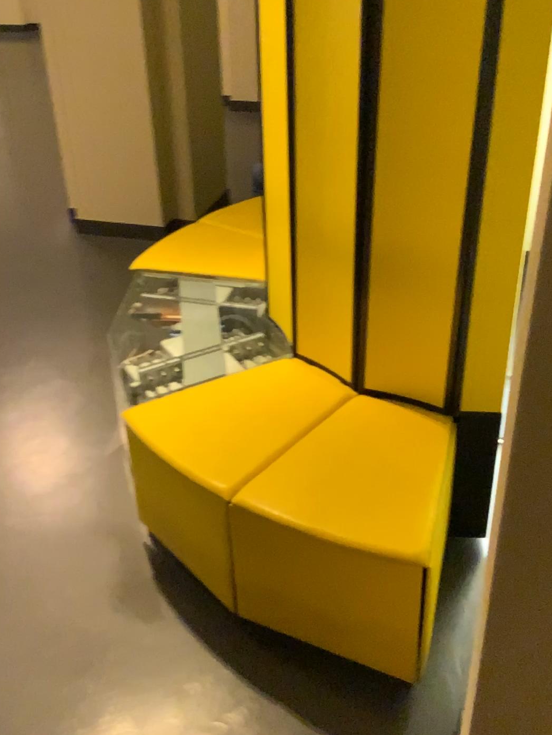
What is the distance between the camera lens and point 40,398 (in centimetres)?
338

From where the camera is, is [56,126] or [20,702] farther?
[56,126]

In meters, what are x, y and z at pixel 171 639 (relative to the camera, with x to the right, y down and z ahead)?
(-0.29, 0.75, 2.35)

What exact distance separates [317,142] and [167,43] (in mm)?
2491

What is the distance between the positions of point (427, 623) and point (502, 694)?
3.95 feet

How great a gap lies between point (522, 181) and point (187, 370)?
1197mm

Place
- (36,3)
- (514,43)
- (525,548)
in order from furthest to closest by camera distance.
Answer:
(36,3), (514,43), (525,548)

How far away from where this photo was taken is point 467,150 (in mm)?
2003

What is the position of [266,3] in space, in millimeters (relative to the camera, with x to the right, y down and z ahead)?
(-28, -980, 2245)

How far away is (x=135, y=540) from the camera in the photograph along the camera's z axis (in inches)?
106

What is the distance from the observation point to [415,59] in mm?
1948

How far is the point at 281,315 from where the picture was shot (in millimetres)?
2718

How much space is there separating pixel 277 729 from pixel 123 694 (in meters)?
0.41

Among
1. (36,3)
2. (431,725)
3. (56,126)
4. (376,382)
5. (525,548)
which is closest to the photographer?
(525,548)

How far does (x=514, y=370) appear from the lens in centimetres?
96

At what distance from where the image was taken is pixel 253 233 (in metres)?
3.38

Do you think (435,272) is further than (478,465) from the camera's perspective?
No

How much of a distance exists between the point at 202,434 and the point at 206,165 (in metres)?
2.94

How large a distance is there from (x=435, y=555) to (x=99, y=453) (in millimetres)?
1473

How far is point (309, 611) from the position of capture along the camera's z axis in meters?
2.15

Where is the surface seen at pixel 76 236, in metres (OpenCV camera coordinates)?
(-1.16, -0.76, 4.85)

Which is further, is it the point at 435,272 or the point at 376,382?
the point at 376,382

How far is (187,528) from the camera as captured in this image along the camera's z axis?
7.63 ft
